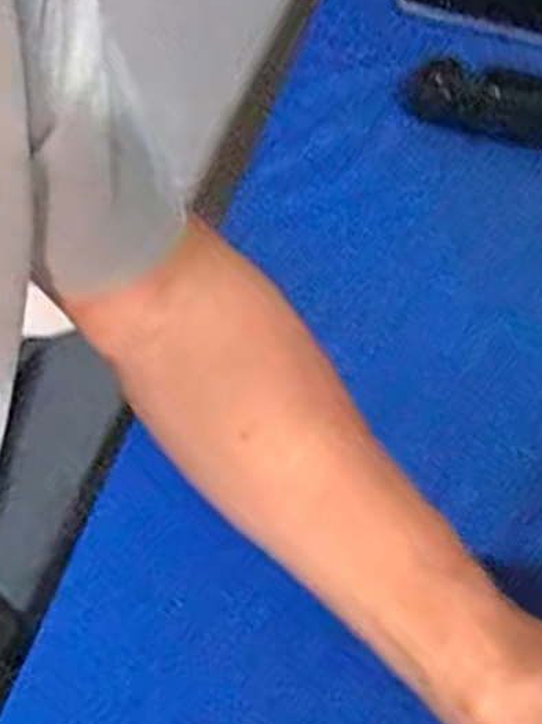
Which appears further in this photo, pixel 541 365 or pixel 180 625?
pixel 541 365

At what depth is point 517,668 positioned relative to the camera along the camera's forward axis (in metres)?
0.273

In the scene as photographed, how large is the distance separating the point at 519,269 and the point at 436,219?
7.9cm

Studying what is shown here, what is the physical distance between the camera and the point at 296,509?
13.36 inches

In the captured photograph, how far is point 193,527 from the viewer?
0.374m

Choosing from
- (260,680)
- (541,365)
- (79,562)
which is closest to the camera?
(260,680)

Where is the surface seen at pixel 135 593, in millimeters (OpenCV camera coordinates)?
(-62, 106, 369)

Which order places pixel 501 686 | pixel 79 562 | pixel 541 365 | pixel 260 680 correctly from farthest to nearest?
1. pixel 541 365
2. pixel 79 562
3. pixel 260 680
4. pixel 501 686

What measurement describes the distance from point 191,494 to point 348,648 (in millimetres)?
101

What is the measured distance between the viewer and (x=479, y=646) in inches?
11.14

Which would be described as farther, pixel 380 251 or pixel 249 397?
pixel 380 251

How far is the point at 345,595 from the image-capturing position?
325 millimetres

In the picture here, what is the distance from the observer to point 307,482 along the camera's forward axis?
33.9 centimetres

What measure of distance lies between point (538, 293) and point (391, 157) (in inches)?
6.28

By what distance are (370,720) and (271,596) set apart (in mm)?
67

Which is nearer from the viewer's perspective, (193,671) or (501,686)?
(501,686)

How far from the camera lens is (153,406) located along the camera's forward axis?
38.3 cm

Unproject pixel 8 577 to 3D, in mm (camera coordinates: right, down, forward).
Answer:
(-147, 122, 460)

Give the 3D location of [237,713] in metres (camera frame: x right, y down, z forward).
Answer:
(-0.014, 0.150, 0.339)

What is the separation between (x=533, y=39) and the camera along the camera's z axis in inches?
23.36

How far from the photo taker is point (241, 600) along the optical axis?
35.8cm

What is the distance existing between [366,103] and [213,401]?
388 millimetres

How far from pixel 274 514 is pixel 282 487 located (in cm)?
1.3
